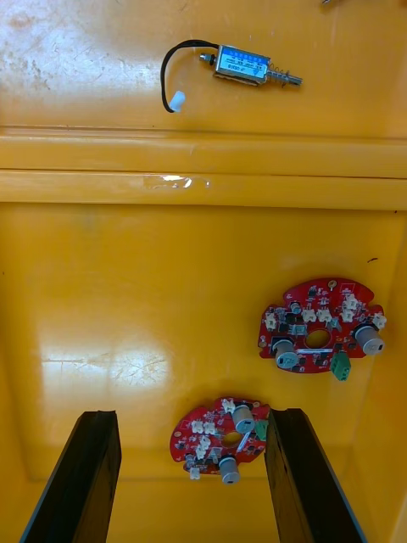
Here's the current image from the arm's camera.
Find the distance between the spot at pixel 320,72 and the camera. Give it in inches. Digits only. 7.8
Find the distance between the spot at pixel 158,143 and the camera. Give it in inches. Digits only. 6.0
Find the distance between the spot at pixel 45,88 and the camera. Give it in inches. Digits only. 7.9
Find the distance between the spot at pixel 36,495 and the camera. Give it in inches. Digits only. 12.0
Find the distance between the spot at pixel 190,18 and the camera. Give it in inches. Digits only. 7.4
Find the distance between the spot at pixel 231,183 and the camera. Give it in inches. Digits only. 6.3
